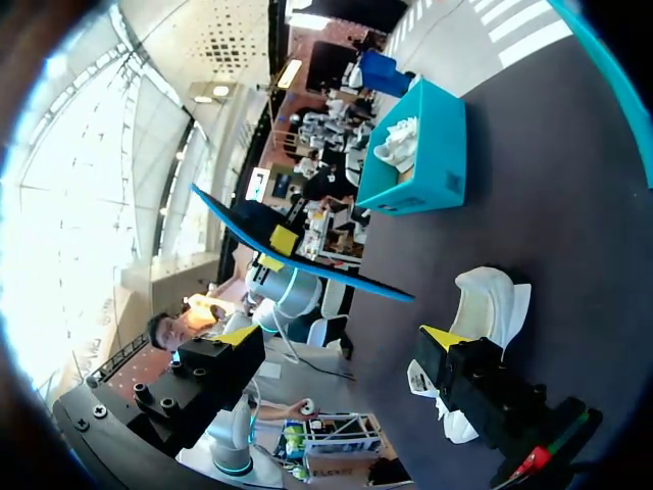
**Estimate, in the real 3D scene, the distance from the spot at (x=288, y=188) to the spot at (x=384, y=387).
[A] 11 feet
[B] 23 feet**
B

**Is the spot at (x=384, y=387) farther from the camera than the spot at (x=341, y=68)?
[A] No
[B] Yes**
A

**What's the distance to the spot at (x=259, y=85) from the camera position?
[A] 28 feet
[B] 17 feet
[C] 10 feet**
B

